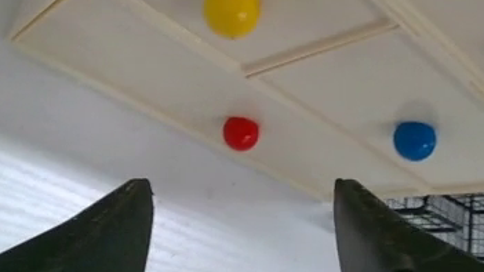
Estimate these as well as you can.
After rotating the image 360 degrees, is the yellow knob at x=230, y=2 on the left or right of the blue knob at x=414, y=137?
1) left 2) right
1) left
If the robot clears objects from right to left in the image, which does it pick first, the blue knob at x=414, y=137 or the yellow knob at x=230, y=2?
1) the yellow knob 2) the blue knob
2) the blue knob
